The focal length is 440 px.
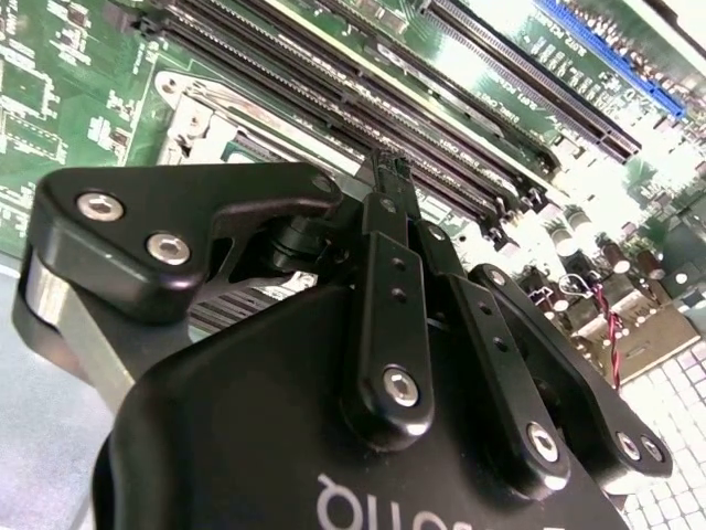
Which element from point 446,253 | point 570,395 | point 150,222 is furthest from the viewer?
point 446,253

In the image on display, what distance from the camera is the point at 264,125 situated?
0.155 m

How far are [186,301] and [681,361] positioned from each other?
0.183m

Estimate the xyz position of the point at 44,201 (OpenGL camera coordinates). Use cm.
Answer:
(-4.9, 1.0, -6.9)

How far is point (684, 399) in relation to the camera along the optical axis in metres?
0.159

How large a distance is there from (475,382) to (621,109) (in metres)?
0.120

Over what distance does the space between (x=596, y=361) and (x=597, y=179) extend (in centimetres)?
8.2

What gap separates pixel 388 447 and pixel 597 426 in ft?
0.177

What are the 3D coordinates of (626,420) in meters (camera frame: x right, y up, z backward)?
(0.062, -0.035, -0.097)

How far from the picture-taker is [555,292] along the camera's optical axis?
19.0cm

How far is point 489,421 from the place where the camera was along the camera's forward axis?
77 mm

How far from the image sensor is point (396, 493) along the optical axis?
0.061 m

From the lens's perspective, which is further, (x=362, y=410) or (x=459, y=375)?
(x=459, y=375)

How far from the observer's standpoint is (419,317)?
3.41 inches

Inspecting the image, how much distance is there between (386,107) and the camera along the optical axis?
14.9cm

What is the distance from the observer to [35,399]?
173 mm

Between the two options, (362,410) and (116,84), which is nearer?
(362,410)

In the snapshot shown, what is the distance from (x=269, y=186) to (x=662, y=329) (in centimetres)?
17.0

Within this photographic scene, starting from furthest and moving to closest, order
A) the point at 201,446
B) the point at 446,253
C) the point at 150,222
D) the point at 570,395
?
1. the point at 446,253
2. the point at 570,395
3. the point at 150,222
4. the point at 201,446

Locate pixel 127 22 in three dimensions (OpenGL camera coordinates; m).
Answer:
(-0.063, 0.068, -0.122)

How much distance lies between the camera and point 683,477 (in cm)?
14.7

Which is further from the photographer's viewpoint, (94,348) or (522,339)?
(522,339)

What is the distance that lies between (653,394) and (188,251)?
7.18 inches
